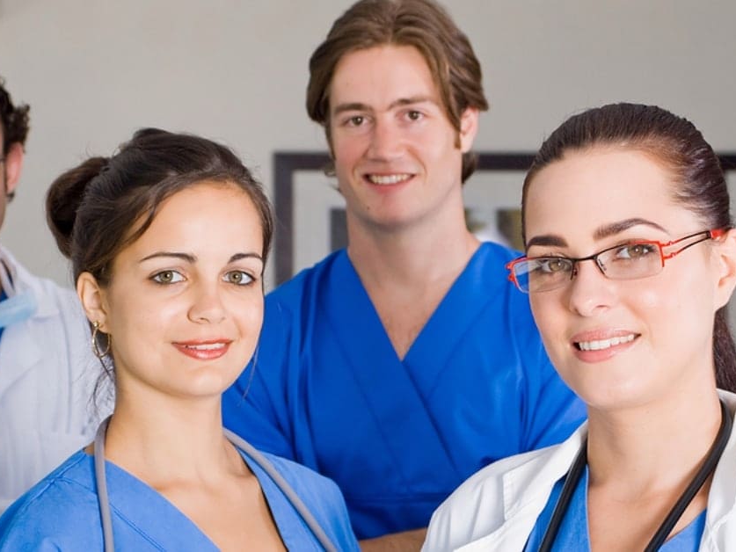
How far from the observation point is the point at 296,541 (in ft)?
6.25

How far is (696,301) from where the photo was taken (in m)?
1.54

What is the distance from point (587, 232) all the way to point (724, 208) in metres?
0.20

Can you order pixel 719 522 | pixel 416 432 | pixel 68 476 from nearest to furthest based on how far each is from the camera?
pixel 719 522 → pixel 68 476 → pixel 416 432

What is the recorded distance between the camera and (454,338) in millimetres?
2419

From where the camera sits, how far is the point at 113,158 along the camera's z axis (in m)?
1.94

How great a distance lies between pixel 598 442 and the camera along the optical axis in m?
1.69

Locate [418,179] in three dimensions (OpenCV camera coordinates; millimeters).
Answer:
(96, -185, 2376)

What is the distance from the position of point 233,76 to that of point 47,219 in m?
1.86

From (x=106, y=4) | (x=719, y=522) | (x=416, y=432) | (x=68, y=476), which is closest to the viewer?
(x=719, y=522)

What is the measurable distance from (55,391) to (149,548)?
110 centimetres

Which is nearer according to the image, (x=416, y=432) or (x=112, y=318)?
(x=112, y=318)

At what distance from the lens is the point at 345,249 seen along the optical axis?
2.56 metres

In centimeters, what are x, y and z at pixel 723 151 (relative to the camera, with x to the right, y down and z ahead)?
(115, -40, 401)

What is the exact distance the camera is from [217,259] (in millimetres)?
1808

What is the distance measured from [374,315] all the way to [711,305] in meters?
0.99

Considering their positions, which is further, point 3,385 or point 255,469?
point 3,385

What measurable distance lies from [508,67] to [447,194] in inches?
64.2

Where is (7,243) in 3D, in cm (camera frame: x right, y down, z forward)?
(-111, -10, 382)

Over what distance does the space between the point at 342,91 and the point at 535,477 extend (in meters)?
0.98

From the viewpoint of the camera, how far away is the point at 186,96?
386 cm

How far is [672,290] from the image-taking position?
5.01ft

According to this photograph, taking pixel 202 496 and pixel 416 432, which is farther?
pixel 416 432
